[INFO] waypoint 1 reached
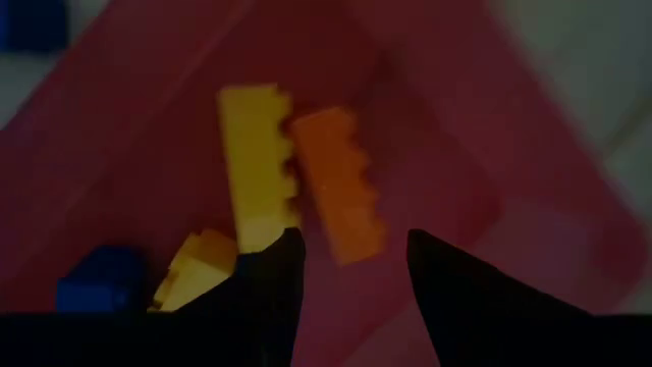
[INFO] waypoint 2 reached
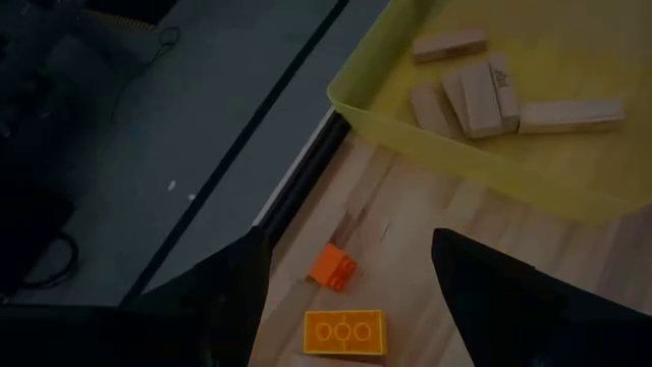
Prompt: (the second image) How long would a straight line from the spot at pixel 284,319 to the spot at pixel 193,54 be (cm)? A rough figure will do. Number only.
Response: 230

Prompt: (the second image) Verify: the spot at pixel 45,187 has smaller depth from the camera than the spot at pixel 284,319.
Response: No

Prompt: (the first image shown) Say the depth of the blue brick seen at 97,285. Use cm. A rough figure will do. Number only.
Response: 13

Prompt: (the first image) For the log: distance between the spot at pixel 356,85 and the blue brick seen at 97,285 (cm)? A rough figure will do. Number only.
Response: 14

